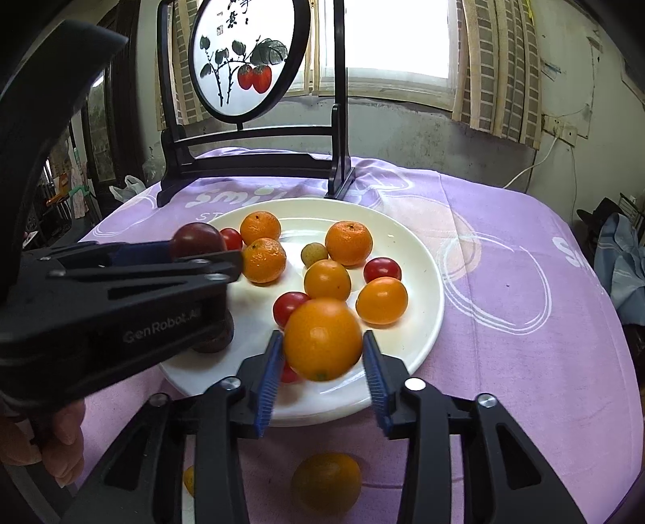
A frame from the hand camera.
**How far back from the lens is pixel column 292, row 156 in centimetres? Reply in plain English.**
Somewhere near 35.8 cm.

**What is the direct line distance between pixel column 382, row 230 and pixel column 292, row 156 in centimetres? Reply in plain English.**
Around 20.5 cm.

**Of the two, pixel column 147, row 125 and pixel column 341, row 421, which is closest to the camera? Reply in plain English.**
The nearer one is pixel column 341, row 421.

**depth from camera for pixel column 382, row 230
(Unit: centimetres) Reply in plain English.**
I'd say 25.4 cm.

